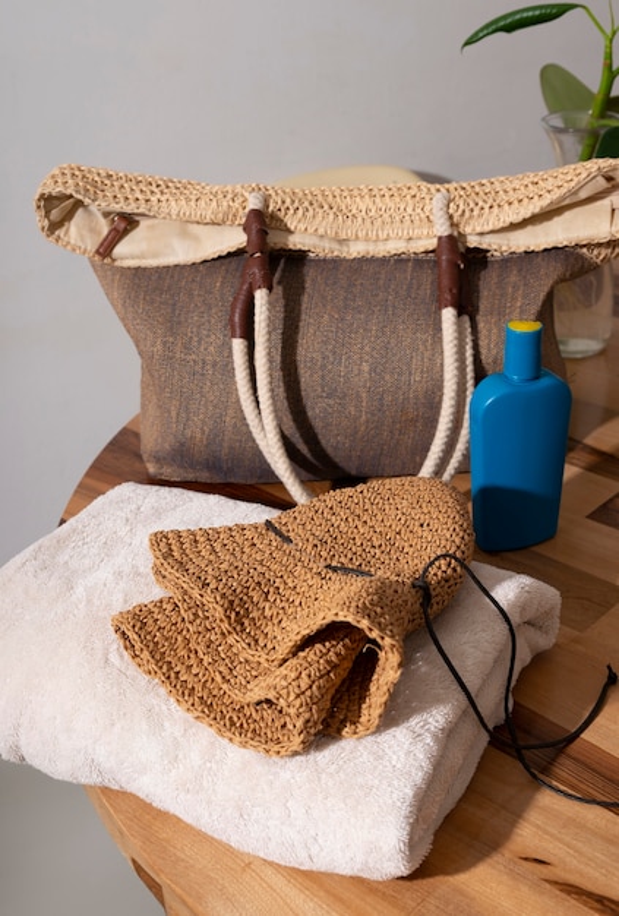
Could you check if the blue plastic bottle at pixel (517, 447) is closer to the camera than 0.9 m?
no

How far is it from the brown leather handle strap at pixel (250, 275) over to the blue plastic bottle at pixel (517, 447)? Round it.
approx. 0.3 m

How much is the distance from the point at (523, 780) to the point at (101, 207)? Round it.
approx. 0.6 m

Estimate the distance from the camera to the point at (523, 780). Round it.
approx. 1.2 m

what depth is the brown leather handle strap at pixel (250, 275) at
Round it.
approx. 1.4 m

Give me the depth of the point at (101, 207). Round it.
approx. 1.4 m

Distance of the point at (117, 571) from the lens? Round it.
approx. 1.3 m

